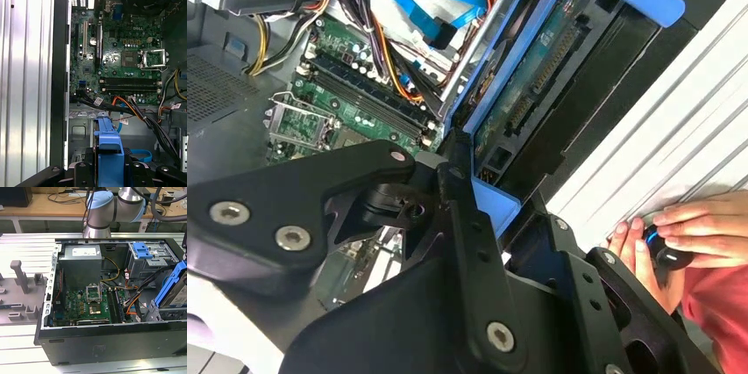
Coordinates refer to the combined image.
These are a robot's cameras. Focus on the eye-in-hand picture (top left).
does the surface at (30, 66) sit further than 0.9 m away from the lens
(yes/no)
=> No.
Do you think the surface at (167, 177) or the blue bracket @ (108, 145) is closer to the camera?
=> surface at (167, 177)
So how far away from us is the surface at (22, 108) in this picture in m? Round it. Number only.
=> 0.41
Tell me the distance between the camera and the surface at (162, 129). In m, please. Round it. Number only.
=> 0.33
